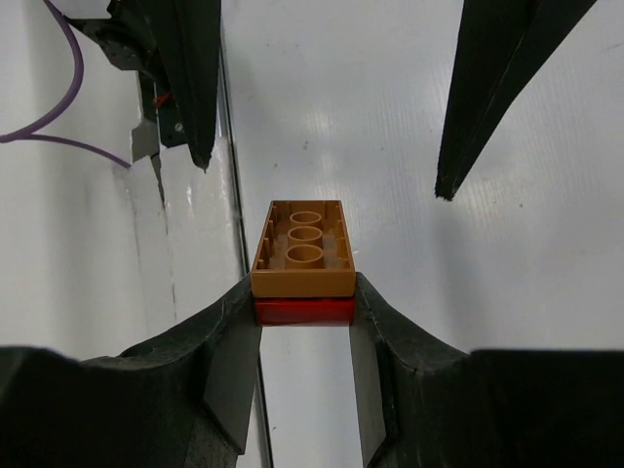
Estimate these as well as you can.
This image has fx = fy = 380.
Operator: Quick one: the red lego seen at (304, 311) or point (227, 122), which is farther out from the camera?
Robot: Probably point (227, 122).
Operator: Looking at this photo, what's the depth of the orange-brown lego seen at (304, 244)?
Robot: 13.6 centimeters, roughly.
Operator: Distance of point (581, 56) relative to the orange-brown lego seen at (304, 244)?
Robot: 36.3 centimeters or so.
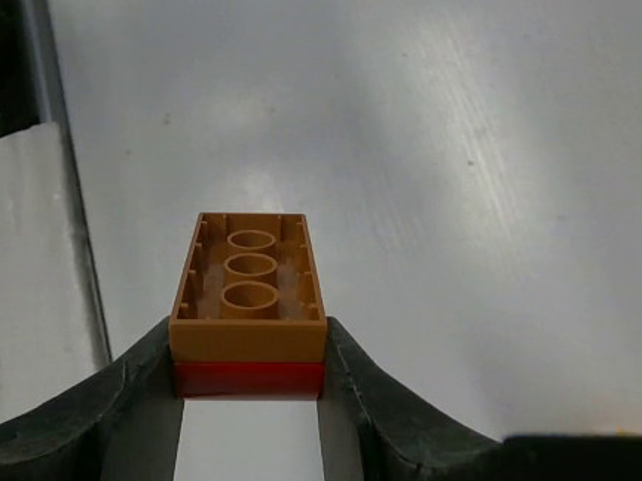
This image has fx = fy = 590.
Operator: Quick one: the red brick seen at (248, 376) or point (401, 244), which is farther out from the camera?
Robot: Probably point (401, 244).
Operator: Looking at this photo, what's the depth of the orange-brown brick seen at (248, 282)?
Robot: 13.2 centimeters, roughly.
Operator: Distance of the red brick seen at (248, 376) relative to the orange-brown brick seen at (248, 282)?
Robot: 2.2 centimeters or so.
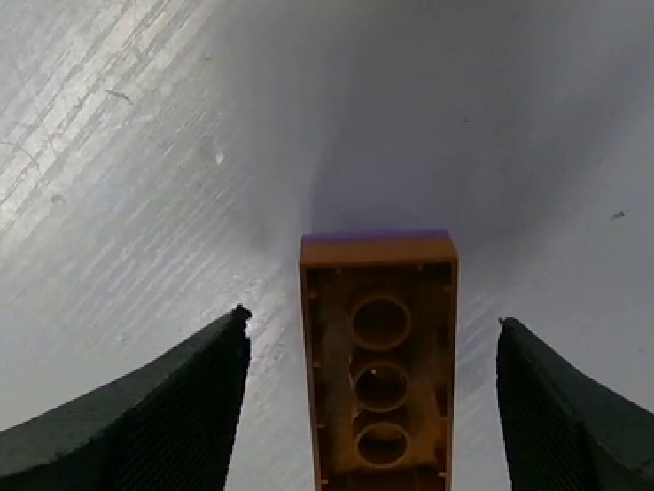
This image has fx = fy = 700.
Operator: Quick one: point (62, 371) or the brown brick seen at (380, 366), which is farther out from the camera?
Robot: Probably point (62, 371).
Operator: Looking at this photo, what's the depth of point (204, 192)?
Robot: 16.4 centimeters, roughly.
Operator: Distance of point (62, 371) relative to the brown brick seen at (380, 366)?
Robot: 8.7 centimeters or so.
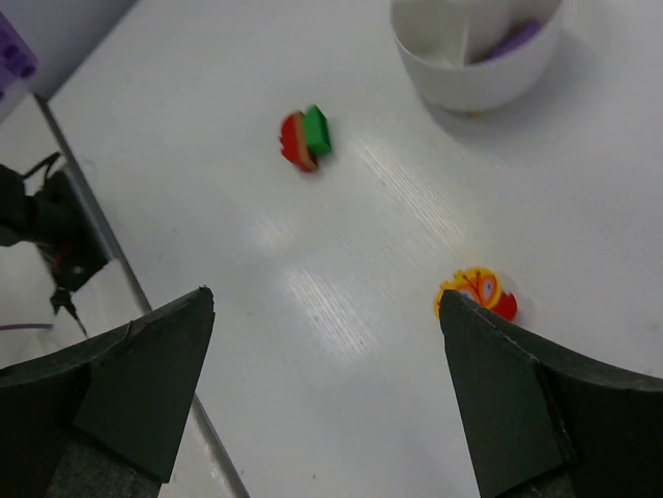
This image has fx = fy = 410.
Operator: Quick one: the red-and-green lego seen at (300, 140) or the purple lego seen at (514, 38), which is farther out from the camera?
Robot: Probably the red-and-green lego.
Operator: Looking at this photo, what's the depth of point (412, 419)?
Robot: 38.2 centimeters, roughly.
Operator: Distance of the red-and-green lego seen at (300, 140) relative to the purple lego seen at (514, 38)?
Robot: 23.0 centimeters or so.
